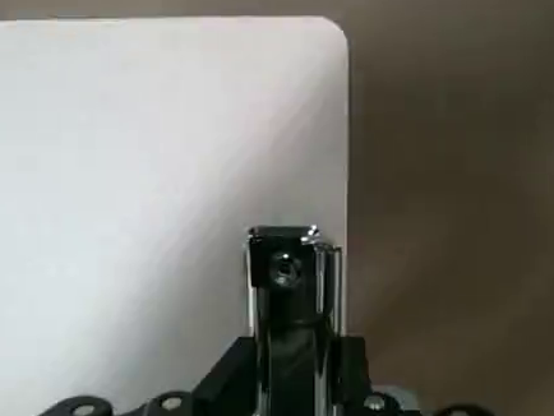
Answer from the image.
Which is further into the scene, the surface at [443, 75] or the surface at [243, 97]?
the surface at [443, 75]
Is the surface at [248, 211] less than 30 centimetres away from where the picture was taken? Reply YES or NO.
YES
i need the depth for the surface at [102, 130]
roughly 15.5 centimetres
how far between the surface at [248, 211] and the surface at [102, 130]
roughly 5.0 centimetres
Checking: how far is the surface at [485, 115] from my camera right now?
roughly 44.9 centimetres
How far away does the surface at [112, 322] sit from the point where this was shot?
roughly 16.3 centimetres
